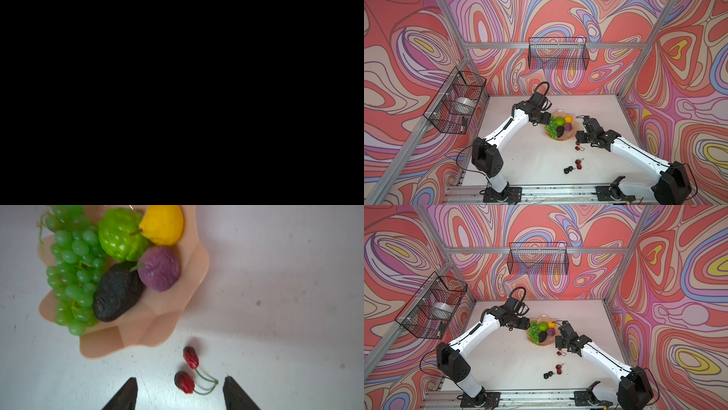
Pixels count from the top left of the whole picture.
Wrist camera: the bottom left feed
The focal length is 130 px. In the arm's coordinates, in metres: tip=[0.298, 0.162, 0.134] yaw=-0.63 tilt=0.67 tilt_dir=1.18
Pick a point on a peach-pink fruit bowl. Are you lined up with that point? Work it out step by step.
Peach-pink fruit bowl: at (141, 332)
Where the gripper would land if it went straight down: (192, 360)
Gap right in the picture ~ -0.068 m
Gap up in the picture ~ 0.035 m
Picture right, in the arm's axes = (cos(yaw), sin(yaw)) = (cos(-0.63), sin(-0.63)) = (0.808, -0.589)
Picture up, in the arm's axes = (-sin(yaw), cos(yaw)) = (0.589, 0.808)
Move = gap right * picture right + gap up * picture up = -0.068 * (0.808, -0.589) + 0.035 * (0.589, 0.808) = (-0.034, 0.068) m
Goal = tip + move = (0.298, 0.162) + (-0.034, 0.068) = (0.264, 0.230) m
Distance to move = sqrt((-0.034)**2 + 0.068**2) = 0.076 m
Lined up (within 0.02 m)? 0.076 >= 0.02, so no
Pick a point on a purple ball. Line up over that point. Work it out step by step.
Purple ball: at (159, 269)
Where the gripper would land if it went straight down: (192, 360)
Gap right in the picture ~ -0.035 m
Gap up in the picture ~ 0.108 m
Picture right, in the arm's axes = (cos(yaw), sin(yaw)) = (cos(-0.63), sin(-0.63)) = (0.808, -0.589)
Picture up, in the arm's axes = (-sin(yaw), cos(yaw)) = (0.589, 0.808)
Move = gap right * picture right + gap up * picture up = -0.035 * (0.808, -0.589) + 0.108 * (0.589, 0.808) = (0.035, 0.108) m
Goal = tip + move = (0.298, 0.162) + (0.035, 0.108) = (0.333, 0.270) m
Distance to move = sqrt(0.035**2 + 0.108**2) = 0.114 m
Lined up before moving (within 0.02 m)? 0.114 >= 0.02, so no
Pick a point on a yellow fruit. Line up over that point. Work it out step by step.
Yellow fruit: at (162, 223)
Where the gripper would land if it went straight down: (192, 360)
Gap right in the picture ~ -0.028 m
Gap up in the picture ~ 0.155 m
Picture right, in the arm's axes = (cos(yaw), sin(yaw)) = (cos(-0.63), sin(-0.63)) = (0.808, -0.589)
Picture up, in the arm's axes = (-sin(yaw), cos(yaw)) = (0.589, 0.808)
Move = gap right * picture right + gap up * picture up = -0.028 * (0.808, -0.589) + 0.155 * (0.589, 0.808) = (0.069, 0.142) m
Goal = tip + move = (0.298, 0.162) + (0.069, 0.142) = (0.367, 0.304) m
Distance to move = sqrt(0.069**2 + 0.142**2) = 0.158 m
Lined up before moving (within 0.02 m)? 0.158 >= 0.02, so no
